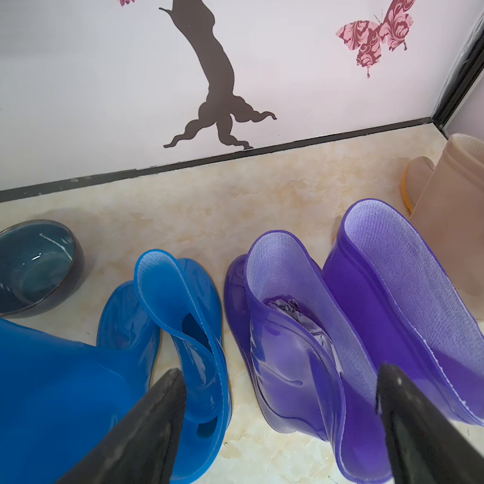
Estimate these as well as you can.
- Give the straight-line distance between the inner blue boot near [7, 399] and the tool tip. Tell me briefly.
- It measures 219 mm.
